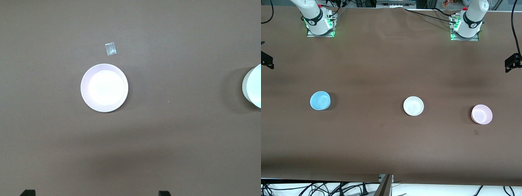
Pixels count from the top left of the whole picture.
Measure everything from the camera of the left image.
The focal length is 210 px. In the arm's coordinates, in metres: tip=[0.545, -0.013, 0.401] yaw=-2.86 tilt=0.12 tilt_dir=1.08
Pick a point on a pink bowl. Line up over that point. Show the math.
Pink bowl: pixel (104, 88)
Spot straight below the gripper: (120, 112)
Gap right in the image: about -0.039 m
Gap up in the image: about 0.066 m
Image right, in the arm's axes = (cos(yaw), sin(yaw)) = (cos(-2.86), sin(-2.86)) = (-0.961, -0.278)
Image up, in the arm's axes = (-sin(yaw), cos(yaw)) = (0.278, -0.961)
Move = gap right * image right + gap up * image up = -0.039 * (-0.961, -0.278) + 0.066 * (0.278, -0.961) = (0.056, -0.053) m
Goal = tip + move = (0.545, -0.013) + (0.056, -0.053) = (0.601, -0.066) m
Distance to move = sqrt(0.056^2 + (-0.053)^2) = 0.077 m
Lined up to begin with (within 0.02 m)? 0.077 >= 0.02, so no
